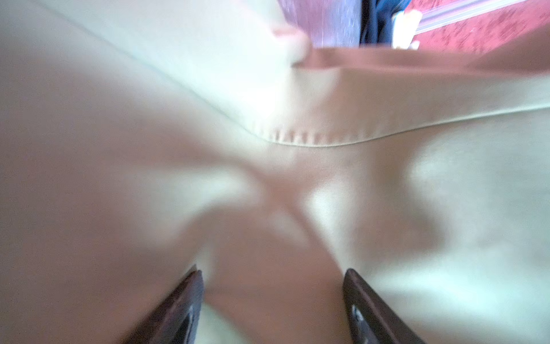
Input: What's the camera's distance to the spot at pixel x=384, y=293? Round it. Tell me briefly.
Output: 10 centimetres, roughly.
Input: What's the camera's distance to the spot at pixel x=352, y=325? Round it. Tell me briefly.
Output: 8 centimetres, roughly.
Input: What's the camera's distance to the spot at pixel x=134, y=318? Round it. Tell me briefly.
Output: 7 centimetres, roughly.
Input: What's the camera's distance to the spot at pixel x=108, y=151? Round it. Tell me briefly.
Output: 7 centimetres, roughly.
